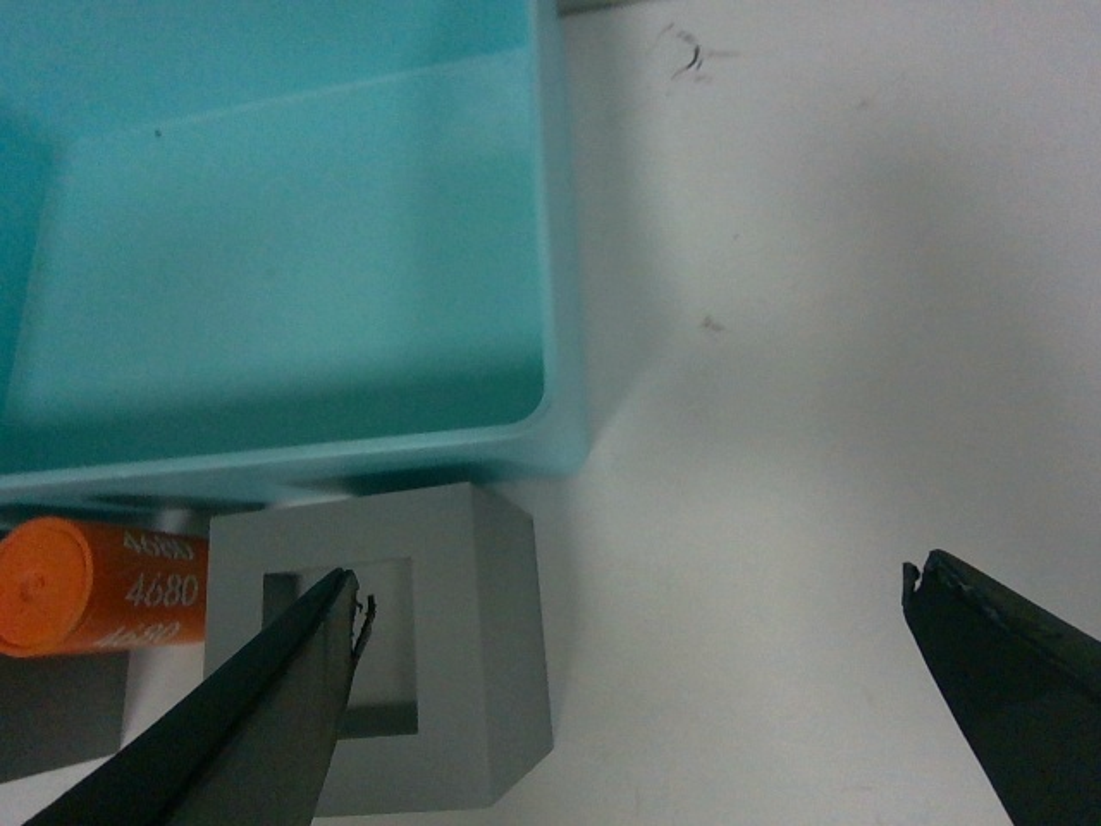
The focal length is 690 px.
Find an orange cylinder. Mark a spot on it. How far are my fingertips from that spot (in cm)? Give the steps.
Where the fingertips would meet: pixel (605, 575), depth ≈ 10.0 cm
Orange cylinder: pixel (86, 585), depth ≈ 22.5 cm
Ahead = object depth − fingertip depth = 22.5 − 10.0 = 12.5 cm
Right of the fingertips ≈ -16.2 cm
Down from the fingertips ≈ 3.2 cm
Straight-line distance = √(ahead² + right² + down²) = √(12.5² + (-16.2)² + 3.2²) = 20.7 cm
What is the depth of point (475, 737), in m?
0.19
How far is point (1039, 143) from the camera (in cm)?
28.2
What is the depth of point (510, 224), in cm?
31.9
